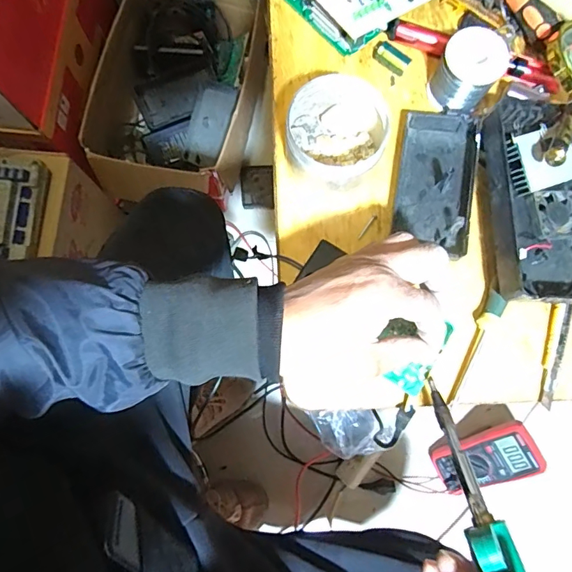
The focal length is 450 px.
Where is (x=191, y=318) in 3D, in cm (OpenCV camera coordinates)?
(-5.7, 2.0, 26.9)

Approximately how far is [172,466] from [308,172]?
333mm

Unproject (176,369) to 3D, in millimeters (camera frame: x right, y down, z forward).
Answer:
(-68, 52, 278)

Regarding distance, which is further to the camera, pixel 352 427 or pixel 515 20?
pixel 352 427

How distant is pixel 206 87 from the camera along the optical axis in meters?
0.877

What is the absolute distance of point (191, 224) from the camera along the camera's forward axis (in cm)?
51.0

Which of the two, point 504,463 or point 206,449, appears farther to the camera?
point 206,449

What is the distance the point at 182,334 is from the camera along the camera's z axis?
267mm

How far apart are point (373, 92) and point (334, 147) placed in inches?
2.23

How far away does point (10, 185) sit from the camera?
63.2 centimetres

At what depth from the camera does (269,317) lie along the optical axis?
274 millimetres

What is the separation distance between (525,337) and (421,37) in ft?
0.951

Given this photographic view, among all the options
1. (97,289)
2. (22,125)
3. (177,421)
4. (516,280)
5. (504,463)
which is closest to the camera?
(97,289)

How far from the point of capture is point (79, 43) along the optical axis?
78.7 centimetres

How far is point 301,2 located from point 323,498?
2.634ft

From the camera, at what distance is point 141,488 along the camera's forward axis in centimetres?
42.6

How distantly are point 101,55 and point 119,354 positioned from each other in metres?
0.784

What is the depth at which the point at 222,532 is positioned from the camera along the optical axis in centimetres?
50.5

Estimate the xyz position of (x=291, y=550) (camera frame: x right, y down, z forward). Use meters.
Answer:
(0.006, 0.299, 0.508)

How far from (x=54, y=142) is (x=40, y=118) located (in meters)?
0.059

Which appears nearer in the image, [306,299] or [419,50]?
[306,299]

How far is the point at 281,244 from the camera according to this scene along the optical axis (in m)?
0.399

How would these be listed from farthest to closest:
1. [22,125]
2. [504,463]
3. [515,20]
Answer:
[504,463] > [22,125] > [515,20]
